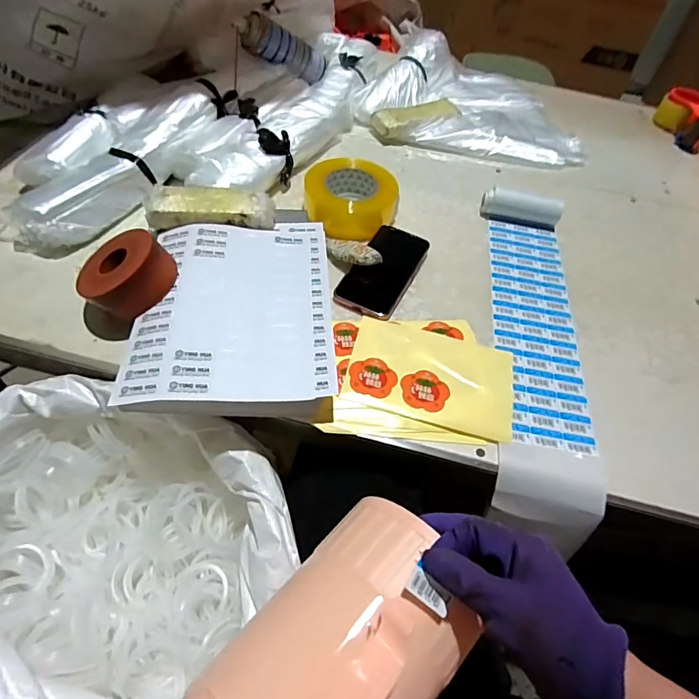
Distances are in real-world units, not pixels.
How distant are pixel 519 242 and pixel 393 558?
1.762ft

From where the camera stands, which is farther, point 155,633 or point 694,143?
point 694,143

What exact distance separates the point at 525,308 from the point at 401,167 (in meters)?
0.345

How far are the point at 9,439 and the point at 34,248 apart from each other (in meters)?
0.242

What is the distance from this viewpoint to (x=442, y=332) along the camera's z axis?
57.1 centimetres

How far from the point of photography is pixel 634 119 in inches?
38.23

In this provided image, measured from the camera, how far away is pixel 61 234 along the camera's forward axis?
57.0cm

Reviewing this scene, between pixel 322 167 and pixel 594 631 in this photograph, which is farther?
pixel 322 167

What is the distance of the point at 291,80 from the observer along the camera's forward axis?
82.9 cm

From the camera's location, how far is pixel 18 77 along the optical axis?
73.4cm

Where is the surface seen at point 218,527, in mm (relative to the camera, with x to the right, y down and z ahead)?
(-153, 207, 530)

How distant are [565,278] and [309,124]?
0.467 meters

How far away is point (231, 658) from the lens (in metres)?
0.295

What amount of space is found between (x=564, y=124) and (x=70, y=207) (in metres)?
0.901

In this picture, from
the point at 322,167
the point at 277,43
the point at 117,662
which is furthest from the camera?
the point at 277,43

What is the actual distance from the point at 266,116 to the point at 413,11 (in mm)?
1367

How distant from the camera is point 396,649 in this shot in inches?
10.80

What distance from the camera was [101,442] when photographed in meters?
0.531

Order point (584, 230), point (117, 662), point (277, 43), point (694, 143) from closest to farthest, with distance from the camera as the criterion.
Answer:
point (117, 662) → point (584, 230) → point (277, 43) → point (694, 143)

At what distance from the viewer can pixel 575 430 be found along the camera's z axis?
1.667 ft

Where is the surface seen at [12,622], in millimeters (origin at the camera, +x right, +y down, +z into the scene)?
(-313, 254, 424)

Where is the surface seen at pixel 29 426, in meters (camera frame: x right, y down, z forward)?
(-0.357, 0.086, 0.510)

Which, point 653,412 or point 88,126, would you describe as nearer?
point 653,412
